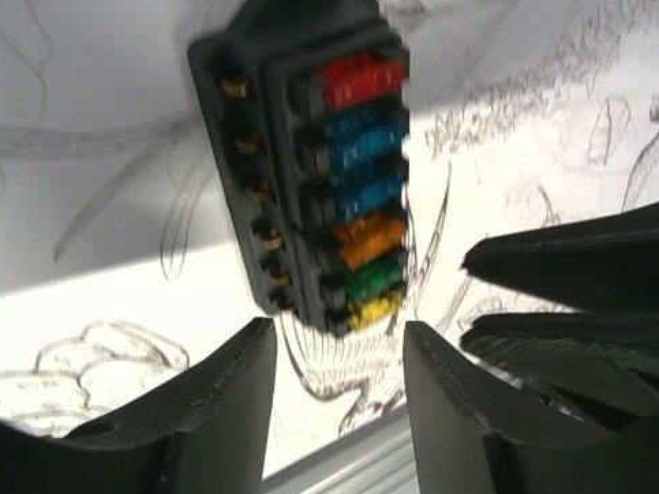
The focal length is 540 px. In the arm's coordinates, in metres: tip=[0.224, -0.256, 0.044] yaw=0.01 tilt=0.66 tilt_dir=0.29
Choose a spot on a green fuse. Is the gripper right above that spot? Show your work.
Green fuse: at (381, 273)
Going straight down, the gripper lands at: (282, 287)
Gap right in the picture ≈ 0.024 m
Gap up in the picture ≈ 0.006 m
Picture right, in the arm's axes = (cos(yaw), sin(yaw)) = (cos(0.01), sin(0.01)) = (1.000, 0.010)
Picture up, in the arm's axes = (-sin(yaw), cos(yaw)) = (-0.010, 1.000)
Move = gap right * picture right + gap up * picture up = 0.024 * (1.000, 0.010) + 0.006 * (-0.010, 1.000) = (0.024, 0.006) m
Target = tip + move = (0.224, -0.256) + (0.024, 0.006) = (0.248, -0.250) m
Length of the move = sqrt(0.024^2 + 0.006^2) = 0.025 m
Lined up (within 0.02 m)? 0.025 >= 0.02, so no
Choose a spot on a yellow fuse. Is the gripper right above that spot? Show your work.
Yellow fuse: at (366, 314)
Going straight down, the gripper lands at: (282, 287)
Gap right in the picture ≈ 0.019 m
Gap up in the picture ≈ -0.008 m
Picture right, in the arm's axes = (cos(yaw), sin(yaw)) = (cos(0.01), sin(0.01)) = (1.000, 0.010)
Picture up, in the arm's axes = (-sin(yaw), cos(yaw)) = (-0.010, 1.000)
Move = gap right * picture right + gap up * picture up = 0.019 * (1.000, 0.010) + (-0.008) * (-0.010, 1.000) = (0.019, -0.008) m
Target = tip + move = (0.224, -0.256) + (0.019, -0.008) = (0.243, -0.264) m
Length of the move = sqrt(0.019^2 + (-0.008)^2) = 0.021 m
Lined up (within 0.02 m)? 0.021 >= 0.02, so no
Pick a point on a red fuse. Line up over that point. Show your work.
Red fuse: at (360, 78)
Going straight down, the gripper lands at: (282, 287)
Gap right in the picture ≈ 0.016 m
Gap up in the picture ≈ 0.067 m
Picture right, in the arm's axes = (cos(yaw), sin(yaw)) = (cos(0.01), sin(0.01)) = (1.000, 0.010)
Picture up, in the arm's axes = (-sin(yaw), cos(yaw)) = (-0.010, 1.000)
Move = gap right * picture right + gap up * picture up = 0.016 * (1.000, 0.010) + 0.067 * (-0.010, 1.000) = (0.015, 0.067) m
Target = tip + move = (0.224, -0.256) + (0.015, 0.067) = (0.239, -0.189) m
Length of the move = sqrt(0.015^2 + 0.067^2) = 0.069 m
Already lined up (within 0.02 m)? 0.069 >= 0.02, so no
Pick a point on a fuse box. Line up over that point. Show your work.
Fuse box: at (299, 82)
Going straight down, the gripper lands at: (282, 287)
Gap right in the picture ≈ 0.003 m
Gap up in the picture ≈ 0.067 m
Picture right, in the arm's axes = (cos(yaw), sin(yaw)) = (cos(0.01), sin(0.01)) = (1.000, 0.010)
Picture up, in the arm's axes = (-sin(yaw), cos(yaw)) = (-0.010, 1.000)
Move = gap right * picture right + gap up * picture up = 0.003 * (1.000, 0.010) + 0.067 * (-0.010, 1.000) = (0.002, 0.067) m
Target = tip + move = (0.224, -0.256) + (0.002, 0.067) = (0.226, -0.189) m
Length of the move = sqrt(0.002^2 + 0.067^2) = 0.067 m
Already lined up (within 0.02 m)? 0.067 >= 0.02, so no
